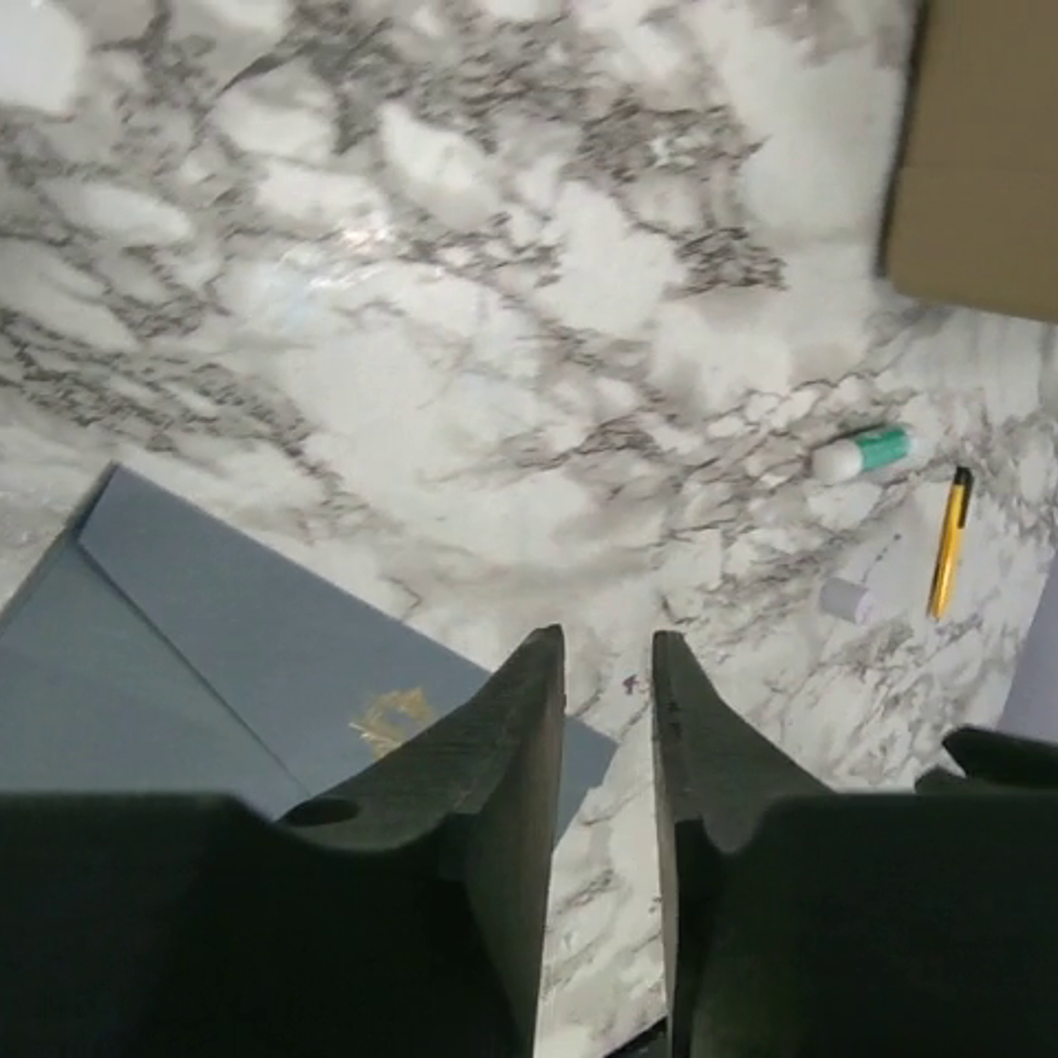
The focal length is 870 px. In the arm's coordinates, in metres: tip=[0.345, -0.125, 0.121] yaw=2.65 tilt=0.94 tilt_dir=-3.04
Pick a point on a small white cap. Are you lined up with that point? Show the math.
Small white cap: at (838, 461)
Where the gripper would land if it went straight down: (292, 501)
Offset right in the picture ≈ 0.250 m
Offset up in the picture ≈ -0.049 m (as if seen from straight overhead; perspective puts the point's pixel above the landing spot)
Picture right, in the arm's axes = (cos(yaw), sin(yaw)) = (cos(2.65), sin(2.65)) = (-0.882, 0.472)
Picture up, in the arm's axes = (-sin(yaw), cos(yaw)) = (-0.472, -0.882)
Move = offset right × picture right + offset up × picture up = 0.250 × (-0.882, 0.472) + (-0.049) × (-0.472, -0.882) = (-0.197, 0.161) m
Goal = tip + move = (0.345, -0.125) + (-0.197, 0.161) = (0.148, 0.036) m
Distance to move = √((-0.197)² + 0.161²) = 0.254 m
Lined up (within 0.02 m)? 0.254 ≥ 0.02, so no
